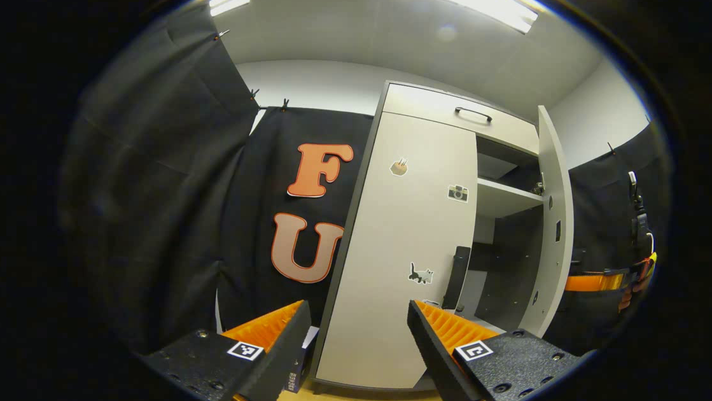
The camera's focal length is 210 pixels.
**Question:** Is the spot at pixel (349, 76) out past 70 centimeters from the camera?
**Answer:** yes

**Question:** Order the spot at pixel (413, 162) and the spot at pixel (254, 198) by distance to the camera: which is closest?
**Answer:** the spot at pixel (413, 162)

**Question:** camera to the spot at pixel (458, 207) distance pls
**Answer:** ~39.3 centimeters

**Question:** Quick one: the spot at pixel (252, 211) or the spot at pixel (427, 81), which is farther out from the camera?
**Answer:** the spot at pixel (427, 81)

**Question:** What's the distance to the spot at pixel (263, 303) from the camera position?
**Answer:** ~76.2 centimeters

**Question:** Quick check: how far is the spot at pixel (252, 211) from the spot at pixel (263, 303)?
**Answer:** ~48.9 centimeters

